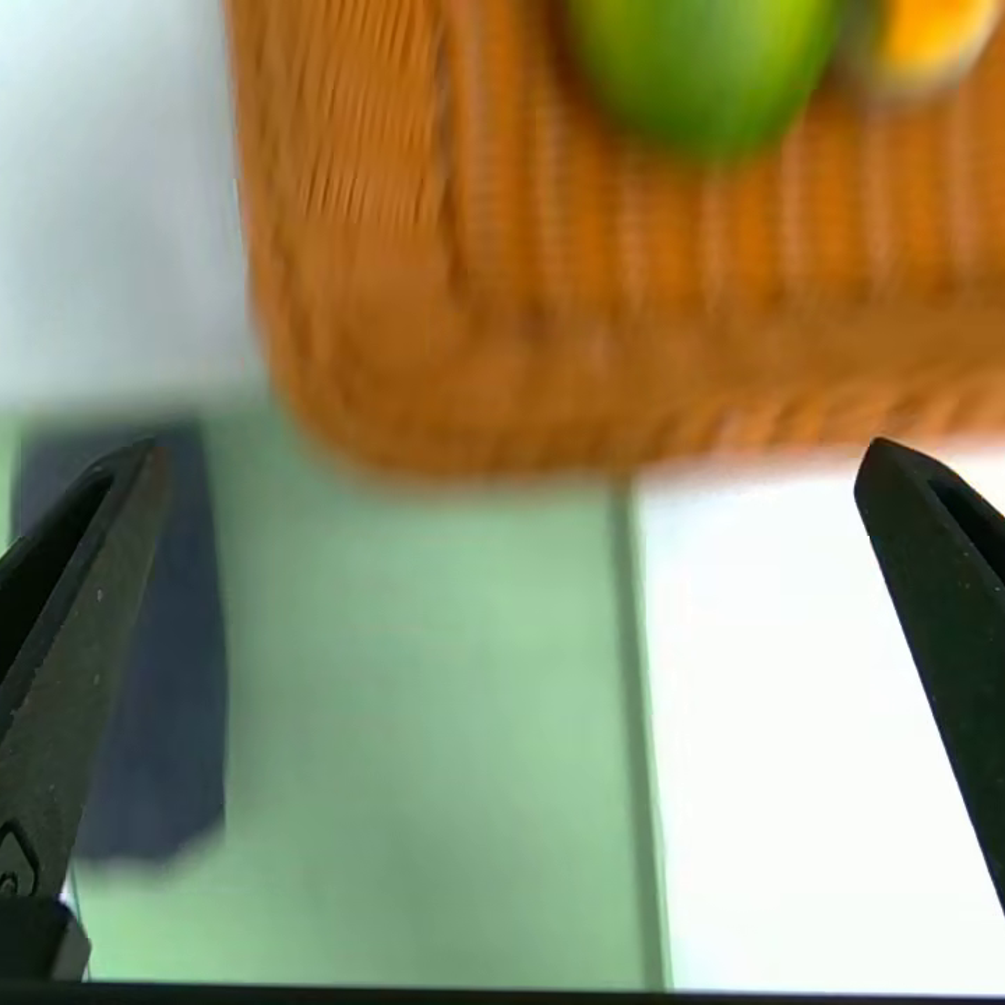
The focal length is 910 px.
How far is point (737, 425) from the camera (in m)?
0.195
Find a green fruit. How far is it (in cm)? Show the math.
Pixel: (705, 67)
Edges: (588, 79), (820, 79)
Size in pixels = 820 - 588 = 232 px
Actual size ≈ 5.7 cm
Depth = focal length · actual size / size in pixels = 910 · 5.7 / 232 = 22.4 cm
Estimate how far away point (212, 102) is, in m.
0.303
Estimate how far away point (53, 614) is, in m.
0.091
